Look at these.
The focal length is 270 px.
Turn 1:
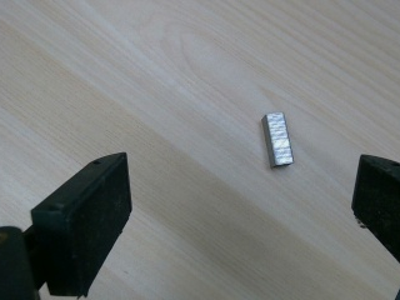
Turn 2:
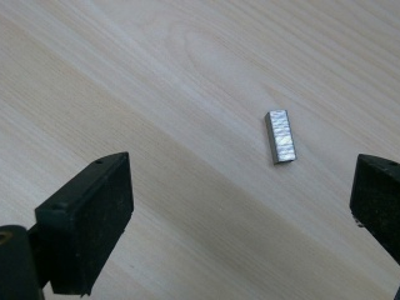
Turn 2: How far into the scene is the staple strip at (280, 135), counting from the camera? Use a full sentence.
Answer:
The staple strip at (280, 135) lies at roughly 17.3 cm from the camera.
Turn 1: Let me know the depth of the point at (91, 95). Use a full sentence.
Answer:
Along the camera's viewing axis, the point at (91, 95) is 18.3 cm out.
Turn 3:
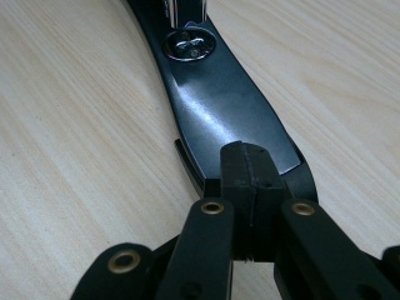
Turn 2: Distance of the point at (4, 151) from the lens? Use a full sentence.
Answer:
By my estimate, the point at (4, 151) is 17.5 cm from the camera.
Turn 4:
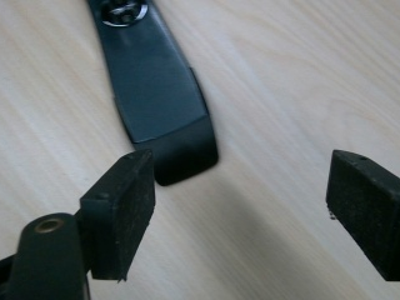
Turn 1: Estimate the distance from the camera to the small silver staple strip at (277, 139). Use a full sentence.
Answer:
The camera sees the small silver staple strip at (277, 139) at a depth of 17.1 cm.
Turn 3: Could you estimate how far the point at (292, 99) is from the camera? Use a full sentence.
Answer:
The point at (292, 99) has a depth from the camera of 15.1 cm.
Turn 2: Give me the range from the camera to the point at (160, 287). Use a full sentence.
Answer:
Relative to the camera, the point at (160, 287) sits at a depth of 16.0 cm.
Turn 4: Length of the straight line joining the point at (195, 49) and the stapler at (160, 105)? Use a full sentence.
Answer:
The direct distance between the point at (195, 49) and the stapler at (160, 105) works out to 5.2 cm.
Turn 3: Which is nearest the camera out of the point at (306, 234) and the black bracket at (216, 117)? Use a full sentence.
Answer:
Of the black bracket at (216, 117) and the point at (306, 234), the one nearer the lens is the point at (306, 234).
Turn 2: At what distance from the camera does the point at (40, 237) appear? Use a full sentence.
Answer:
From the lens, the point at (40, 237) is about 6.4 cm away.
